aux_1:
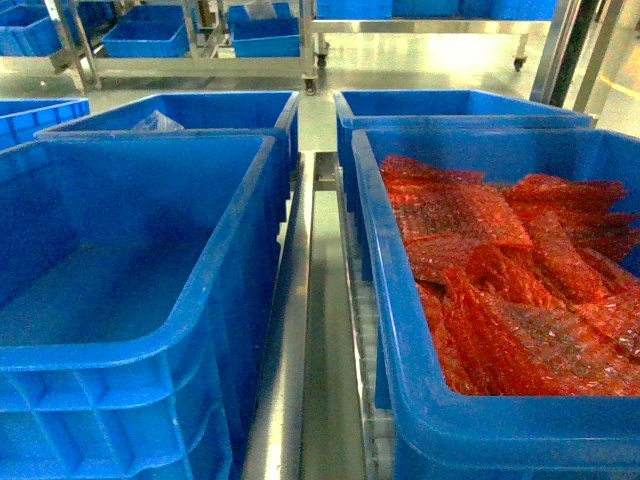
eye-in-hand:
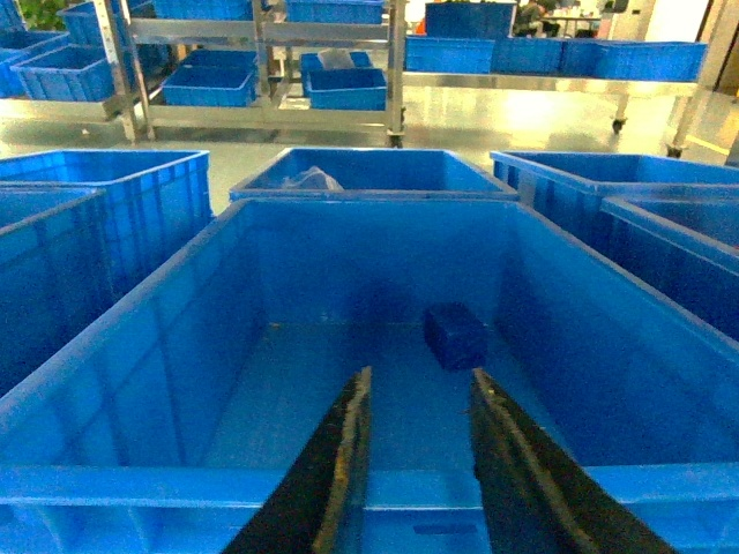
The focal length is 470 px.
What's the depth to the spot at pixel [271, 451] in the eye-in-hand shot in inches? 15.1
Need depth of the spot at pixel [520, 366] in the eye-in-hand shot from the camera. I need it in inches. 19.3
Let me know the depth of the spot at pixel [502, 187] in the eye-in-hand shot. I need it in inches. 23.9
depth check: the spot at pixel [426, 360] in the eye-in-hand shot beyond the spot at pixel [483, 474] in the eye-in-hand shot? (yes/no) yes
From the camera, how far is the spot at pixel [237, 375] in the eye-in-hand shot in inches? 17.9
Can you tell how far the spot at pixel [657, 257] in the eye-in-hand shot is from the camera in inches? 17.8
